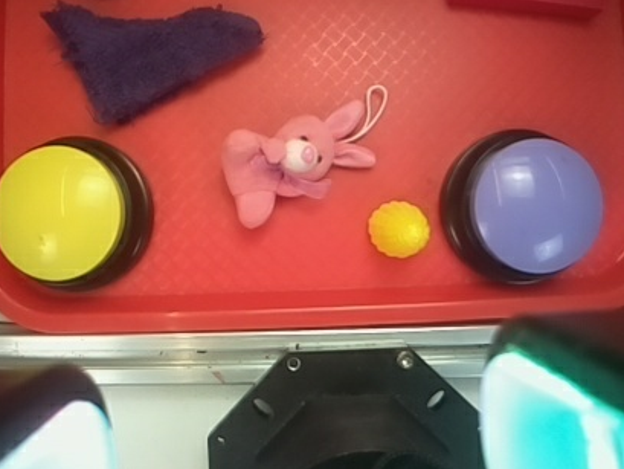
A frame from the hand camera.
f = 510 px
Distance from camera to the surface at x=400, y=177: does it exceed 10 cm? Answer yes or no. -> Yes.
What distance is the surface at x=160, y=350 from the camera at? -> 28.0 cm.
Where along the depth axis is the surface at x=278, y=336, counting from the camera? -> 28.4 cm.
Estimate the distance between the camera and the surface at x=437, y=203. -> 29.1 cm.
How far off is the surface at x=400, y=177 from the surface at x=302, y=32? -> 10.2 cm.
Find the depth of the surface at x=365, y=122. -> 28.8 cm.
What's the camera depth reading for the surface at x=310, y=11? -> 28.8 cm.
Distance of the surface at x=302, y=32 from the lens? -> 28.8 cm.
